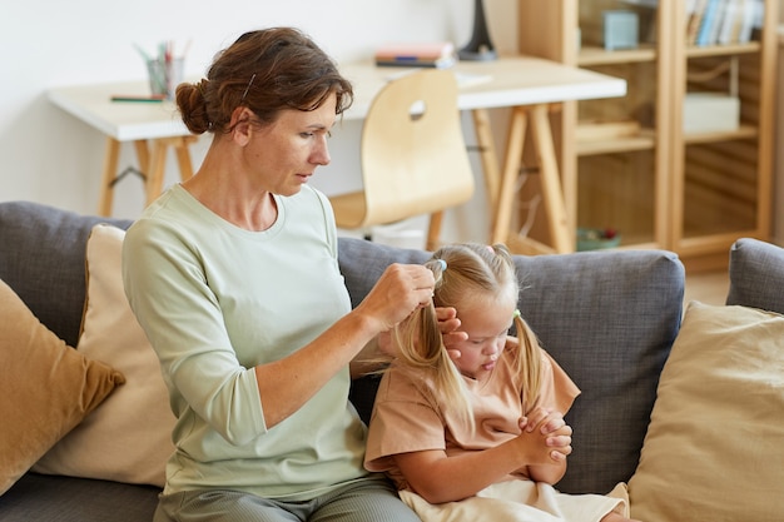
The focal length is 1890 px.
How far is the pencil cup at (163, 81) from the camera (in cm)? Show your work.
Edge pixels: (170, 60), (170, 99)
True size ≈ 9.1 cm
Size in the image = 99 - 60 = 39 px
Depth = focal length · true size / size in the image = 1890 · 9.1 / 39 = 441.0 cm
